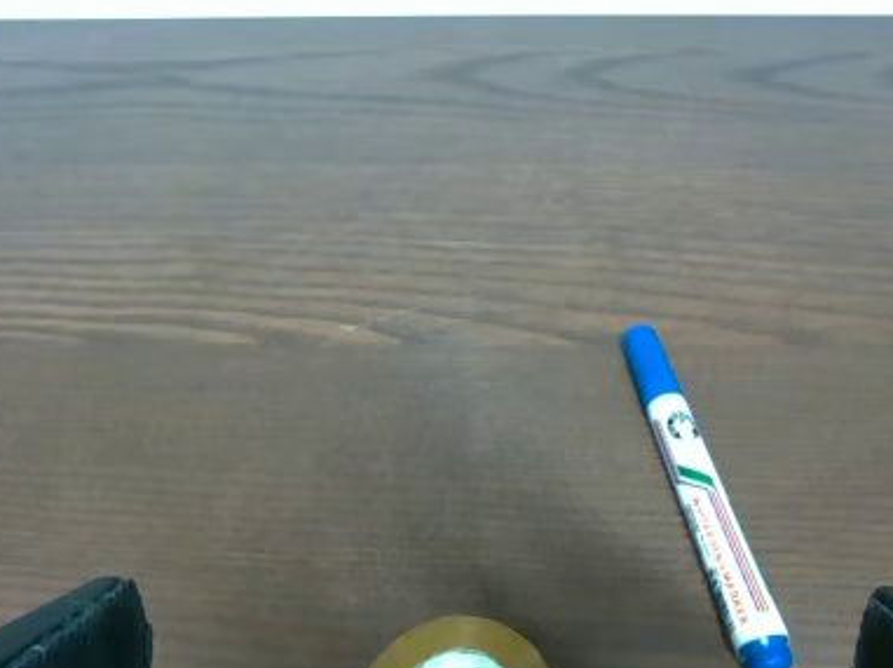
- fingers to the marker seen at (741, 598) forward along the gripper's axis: 103 mm
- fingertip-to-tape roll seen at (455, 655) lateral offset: left: 11 mm
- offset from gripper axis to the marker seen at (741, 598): right: 75 mm and down: 95 mm
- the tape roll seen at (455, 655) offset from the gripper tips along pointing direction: 85 mm
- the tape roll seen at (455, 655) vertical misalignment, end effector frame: down: 99 mm
